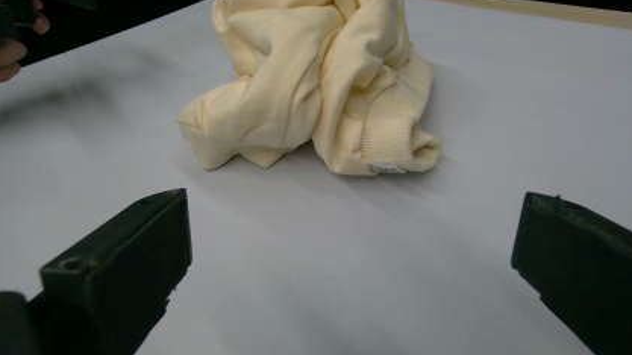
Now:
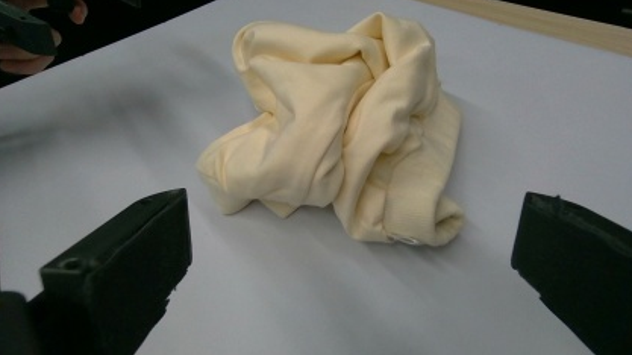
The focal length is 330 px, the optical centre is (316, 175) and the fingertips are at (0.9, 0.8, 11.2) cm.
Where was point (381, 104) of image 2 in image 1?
[353, 37]
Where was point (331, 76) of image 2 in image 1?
[305, 14]
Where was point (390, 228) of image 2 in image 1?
[369, 156]
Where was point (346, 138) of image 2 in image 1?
[322, 71]
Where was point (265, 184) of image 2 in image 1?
[245, 118]
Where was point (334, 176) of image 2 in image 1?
[311, 102]
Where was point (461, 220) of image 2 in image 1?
[437, 151]
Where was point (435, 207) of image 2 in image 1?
[411, 132]
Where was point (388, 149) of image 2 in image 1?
[363, 80]
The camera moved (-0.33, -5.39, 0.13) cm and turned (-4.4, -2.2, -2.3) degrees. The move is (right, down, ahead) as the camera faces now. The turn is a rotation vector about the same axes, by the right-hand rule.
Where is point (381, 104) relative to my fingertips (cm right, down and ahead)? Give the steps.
Same point in image 1: (353, 37)
Lens distortion: small
Corrected for the turn = (353, 37) rotated by (4.4, 2.2, 2.3) degrees = (374, 7)
Shift in y = 7 - 104 = -97 px
Pixels from centre = 7 - 175 = -168 px
Depth = (focal length * move down - pixels from centre * move ahead) / shift = (330 * (-5.39) - (-168) * 0.13) / (-97) = (-1778.7 - (-21.84)) / (-97) = -1756.86 / (-97) = 18.1 cm
Right of the camera = (x - centre x) * depth / focal length = (381 - 316) * 18.1 / 330 = 3.6 cm
Down from the camera = (y - centre y) * depth / focal length = (104 - 175) * 18.1 / 330 = -3.9 cm
Offset = (right, down, depth) - fingertips = (3.6, -3.9, 18.1) - (0.9, 0.8, 11.2) = (2.7, -4.7, 6.9) cm
Between the fingers? no
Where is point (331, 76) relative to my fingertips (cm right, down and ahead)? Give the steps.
Same point in image 1: (305, 14)
Lens distortion: small
Corrected for the turn = (305, 14) rotated by (4.4, 2.2, 2.3) degrees = (325, -19)
Shift in y = -19 - 76 = -95 px
Pixels from centre = -19 - 175 = -194 px
Depth = (focal length * move down - pixels from centre * move ahead) / shift = (330 * (-5.39) - (-194) * 0.13) / (-95) = (-1778.7 - (-25.22)) / (-95) = -1753.48 / (-95) = 18.5 cm
Right of the camera = (x - centre x) * depth / focal length = (331 - 316) * 18.5 / 330 = 0.8 cm
Down from the camera = (y - centre y) * depth / focal length = (76 - 175) * 18.5 / 330 = -5.5 cm
Offset = (right, down, depth) - fingertips = (0.8, -5.5, 18.5) - (0.9, 0.8, 11.2) = (-0.1, -6.3, 7.3) cm
Between the fingers? no
